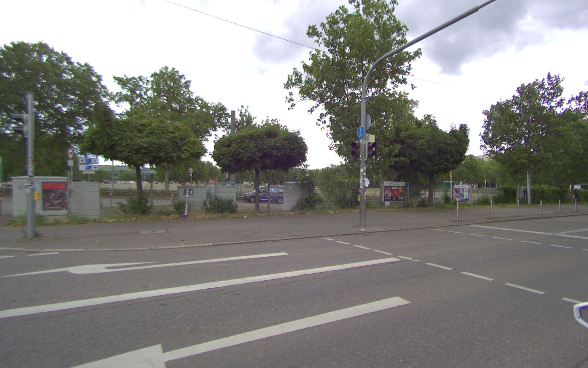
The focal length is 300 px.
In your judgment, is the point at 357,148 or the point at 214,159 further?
the point at 214,159

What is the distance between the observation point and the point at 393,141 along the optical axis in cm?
1652

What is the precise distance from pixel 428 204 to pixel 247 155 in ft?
41.5

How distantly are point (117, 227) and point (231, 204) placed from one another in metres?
5.00

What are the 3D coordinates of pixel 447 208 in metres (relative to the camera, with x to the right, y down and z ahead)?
(8.95, 1.26, 17.83)

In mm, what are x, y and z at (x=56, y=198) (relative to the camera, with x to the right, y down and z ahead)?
(-7976, 391, 10046)

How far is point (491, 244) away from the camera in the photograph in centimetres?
785

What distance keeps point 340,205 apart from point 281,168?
14.1ft

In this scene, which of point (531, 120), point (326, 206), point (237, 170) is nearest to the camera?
point (237, 170)

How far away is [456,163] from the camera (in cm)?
1948

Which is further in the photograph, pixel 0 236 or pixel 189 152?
pixel 189 152

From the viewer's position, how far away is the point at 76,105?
29.8 metres

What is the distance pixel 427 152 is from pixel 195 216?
13.3 meters

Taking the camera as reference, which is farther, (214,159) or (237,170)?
(237,170)

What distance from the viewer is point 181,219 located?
10274 mm

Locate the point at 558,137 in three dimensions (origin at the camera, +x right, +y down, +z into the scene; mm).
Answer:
(19437, -3475, 22390)

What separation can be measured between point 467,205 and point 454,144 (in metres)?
5.29

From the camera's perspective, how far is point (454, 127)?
17633 mm

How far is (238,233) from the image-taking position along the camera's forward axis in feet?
27.9

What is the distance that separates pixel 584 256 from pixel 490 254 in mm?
2134

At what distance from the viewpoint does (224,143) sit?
13.0 m

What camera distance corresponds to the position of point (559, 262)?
6097 mm

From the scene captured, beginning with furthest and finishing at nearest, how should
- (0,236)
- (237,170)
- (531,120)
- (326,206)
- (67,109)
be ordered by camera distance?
(67,109) > (531,120) > (326,206) > (237,170) > (0,236)
